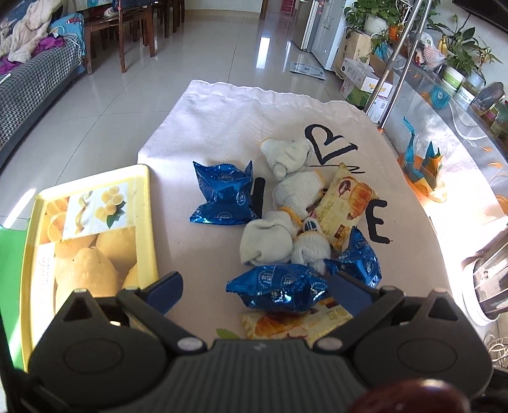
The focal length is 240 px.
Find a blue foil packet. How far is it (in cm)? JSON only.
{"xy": [281, 287], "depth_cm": 19.9}
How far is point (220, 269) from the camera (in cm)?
28.2
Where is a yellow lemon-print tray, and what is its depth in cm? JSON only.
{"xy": [90, 235], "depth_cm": 26.7}
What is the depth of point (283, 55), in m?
1.579
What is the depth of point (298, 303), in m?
0.202
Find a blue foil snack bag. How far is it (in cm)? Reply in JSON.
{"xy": [358, 260], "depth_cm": 23.8}
